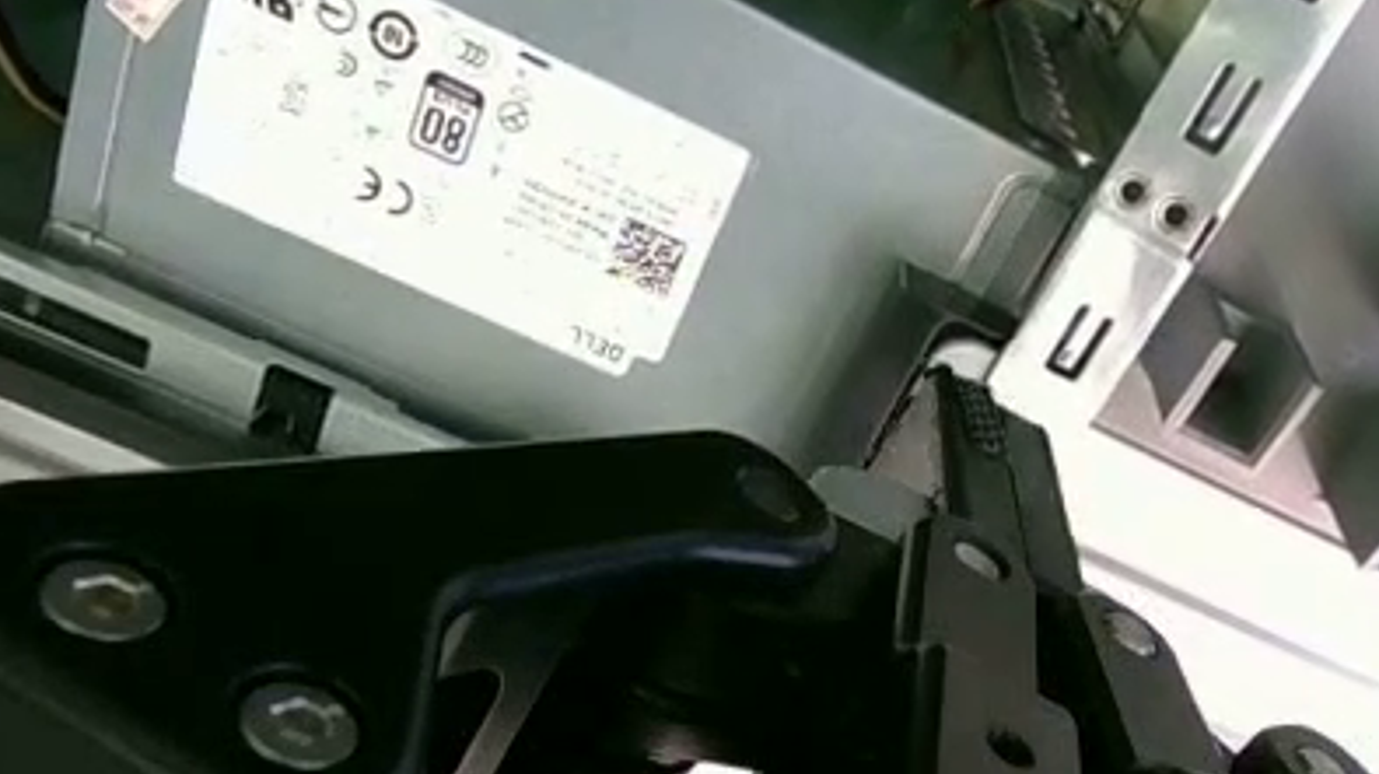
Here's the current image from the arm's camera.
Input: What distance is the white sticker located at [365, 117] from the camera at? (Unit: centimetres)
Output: 20.1
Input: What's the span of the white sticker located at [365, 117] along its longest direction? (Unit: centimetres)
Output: 7.7
